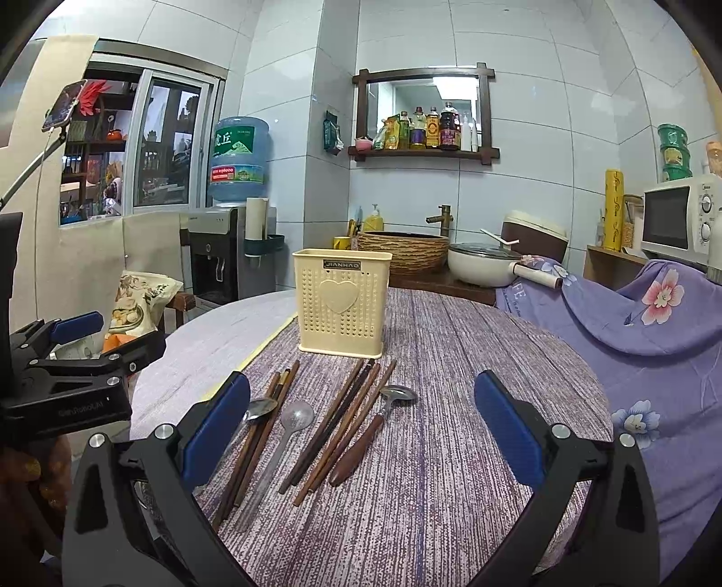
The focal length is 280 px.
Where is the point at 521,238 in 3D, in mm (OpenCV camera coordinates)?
(629, -206, 942)

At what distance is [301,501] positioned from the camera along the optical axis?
0.171 m

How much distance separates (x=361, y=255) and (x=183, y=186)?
1174 mm

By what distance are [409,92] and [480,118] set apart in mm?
413

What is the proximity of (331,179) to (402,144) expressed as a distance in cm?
39.5

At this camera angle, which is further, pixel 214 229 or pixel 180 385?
pixel 214 229

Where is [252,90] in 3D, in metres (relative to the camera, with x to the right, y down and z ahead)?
(-0.584, -1.079, 1.126)

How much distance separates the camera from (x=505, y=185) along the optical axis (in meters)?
1.129

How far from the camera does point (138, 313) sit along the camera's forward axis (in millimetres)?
514

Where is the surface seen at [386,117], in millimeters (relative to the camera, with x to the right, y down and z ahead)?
(144, -941, 1292)

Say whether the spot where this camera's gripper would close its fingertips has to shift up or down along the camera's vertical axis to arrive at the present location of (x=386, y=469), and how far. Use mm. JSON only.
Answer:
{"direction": "down", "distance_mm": 123}

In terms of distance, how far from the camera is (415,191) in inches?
52.00

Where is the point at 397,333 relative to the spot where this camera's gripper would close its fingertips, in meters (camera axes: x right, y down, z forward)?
(0.069, 0.043, 0.390)

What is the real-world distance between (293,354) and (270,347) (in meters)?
0.050

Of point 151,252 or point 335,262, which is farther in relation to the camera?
point 151,252

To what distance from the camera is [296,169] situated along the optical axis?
111.9cm

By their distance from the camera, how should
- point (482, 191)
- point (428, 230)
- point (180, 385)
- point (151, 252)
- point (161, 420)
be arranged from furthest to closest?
point (428, 230)
point (482, 191)
point (151, 252)
point (180, 385)
point (161, 420)

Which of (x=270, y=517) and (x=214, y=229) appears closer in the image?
(x=270, y=517)

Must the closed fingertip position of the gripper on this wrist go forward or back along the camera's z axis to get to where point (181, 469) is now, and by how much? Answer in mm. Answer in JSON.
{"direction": "back", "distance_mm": 76}

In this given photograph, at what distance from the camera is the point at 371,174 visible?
1.392m

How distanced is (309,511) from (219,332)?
0.395 m

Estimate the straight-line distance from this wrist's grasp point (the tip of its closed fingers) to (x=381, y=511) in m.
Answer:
0.140

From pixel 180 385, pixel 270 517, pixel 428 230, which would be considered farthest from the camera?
pixel 428 230

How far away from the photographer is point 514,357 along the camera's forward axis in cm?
41.3

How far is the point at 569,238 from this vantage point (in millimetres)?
1042

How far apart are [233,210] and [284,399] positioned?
894 mm

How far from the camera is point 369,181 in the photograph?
140.6cm
